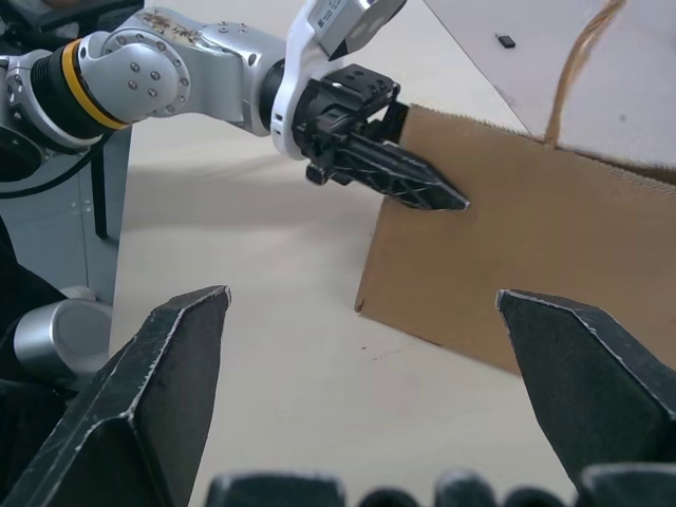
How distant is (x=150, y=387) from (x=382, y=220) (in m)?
0.195

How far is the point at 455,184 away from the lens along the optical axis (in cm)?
21.5

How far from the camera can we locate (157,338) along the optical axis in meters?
0.068

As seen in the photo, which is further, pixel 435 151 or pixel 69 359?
pixel 69 359

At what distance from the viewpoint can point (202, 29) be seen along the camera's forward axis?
0.819ft

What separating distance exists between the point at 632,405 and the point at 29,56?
349 millimetres

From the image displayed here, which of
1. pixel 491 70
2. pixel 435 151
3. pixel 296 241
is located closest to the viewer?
pixel 435 151

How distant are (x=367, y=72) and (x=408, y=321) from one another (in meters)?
0.159

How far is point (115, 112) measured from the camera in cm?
26.5

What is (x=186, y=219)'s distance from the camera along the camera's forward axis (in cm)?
33.3

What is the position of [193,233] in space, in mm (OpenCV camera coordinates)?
(-108, -15, 324)

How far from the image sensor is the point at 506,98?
43.0cm

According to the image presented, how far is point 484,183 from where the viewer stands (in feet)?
0.686

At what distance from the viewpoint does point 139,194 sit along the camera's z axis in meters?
0.348

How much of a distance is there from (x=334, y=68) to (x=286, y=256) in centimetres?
13.5

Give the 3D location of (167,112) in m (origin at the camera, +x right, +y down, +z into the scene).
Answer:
(-0.106, -0.090, 0.265)

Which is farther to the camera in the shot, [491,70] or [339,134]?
[491,70]

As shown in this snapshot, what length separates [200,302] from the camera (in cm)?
8.1

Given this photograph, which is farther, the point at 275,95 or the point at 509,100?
the point at 509,100

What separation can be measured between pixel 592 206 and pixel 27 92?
1.085 ft

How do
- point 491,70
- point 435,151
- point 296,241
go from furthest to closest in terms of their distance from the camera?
1. point 491,70
2. point 296,241
3. point 435,151

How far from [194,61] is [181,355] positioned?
0.738ft

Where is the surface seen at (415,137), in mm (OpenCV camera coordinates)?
(42, -59, 212)
